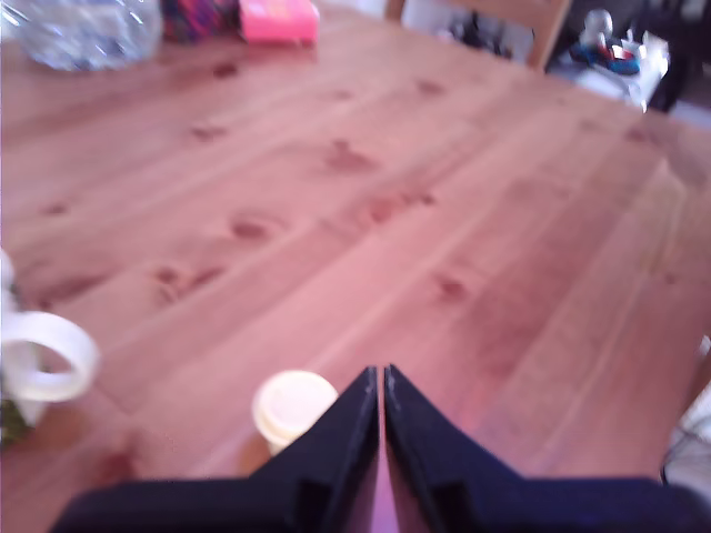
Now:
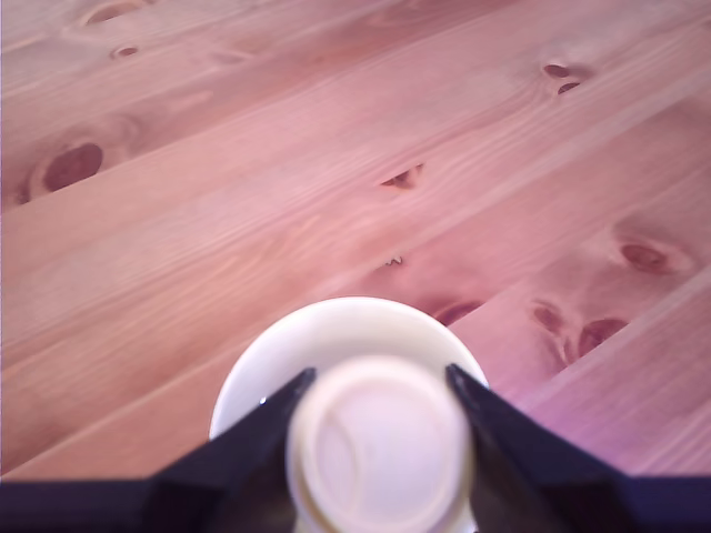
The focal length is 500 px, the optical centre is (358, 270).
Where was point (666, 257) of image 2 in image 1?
[264, 227]
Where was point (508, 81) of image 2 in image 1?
[160, 140]
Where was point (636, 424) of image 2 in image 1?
[223, 327]
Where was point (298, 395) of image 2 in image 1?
on the gripper
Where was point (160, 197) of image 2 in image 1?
out of view
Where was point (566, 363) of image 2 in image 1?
[174, 301]
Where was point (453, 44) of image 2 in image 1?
[118, 122]
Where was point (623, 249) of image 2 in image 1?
[232, 227]
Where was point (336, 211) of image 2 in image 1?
out of view
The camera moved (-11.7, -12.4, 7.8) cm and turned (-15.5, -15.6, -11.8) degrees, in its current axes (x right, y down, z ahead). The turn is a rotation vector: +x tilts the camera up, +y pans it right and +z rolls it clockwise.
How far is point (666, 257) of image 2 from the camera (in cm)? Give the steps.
Same point in image 1: (264, 227)
Lens distortion: small
Without the rotation = (264, 227) rotated by (15.5, 15.6, 11.8) degrees = (426, 80)
Disparity in x = 426 - 666 = -240 px
Pixels from centre = 426 - 358 = 68 px
Depth = (focal length * move right - pixels from centre * move ahead) / disparity = (500 * (-11.7) - 68 * 7.8) / (-240) = (-5850 - 530.4) / (-240) = -6380.4 / (-240) = 26.6 cm
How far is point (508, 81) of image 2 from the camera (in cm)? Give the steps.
Same point in image 1: (160, 140)
Lens distortion: small
Without the rotation = (160, 140) rotated by (15.5, 15.6, 11.8) degrees = (337, -33)
Disparity in x = 337 - 508 = -171 px
Pixels from centre = 337 - 358 = -21 px
Depth = (focal length * move right - pixels from centre * move ahead) / disparity = (500 * (-11.7) - (-21) * 7.8) / (-171) = (-5850 - (-163.8)) / (-171) = -5686.2 / (-171) = 33.3 cm
